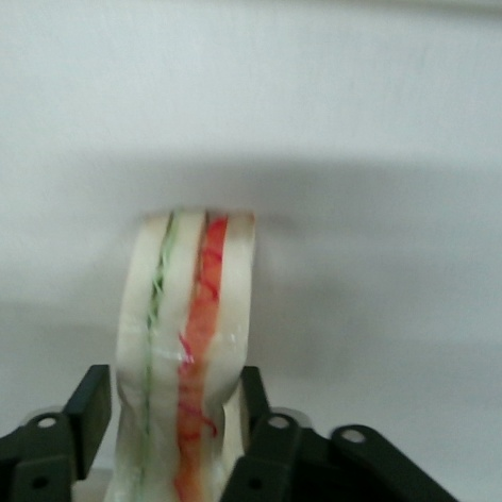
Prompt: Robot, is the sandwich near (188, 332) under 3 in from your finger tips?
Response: yes

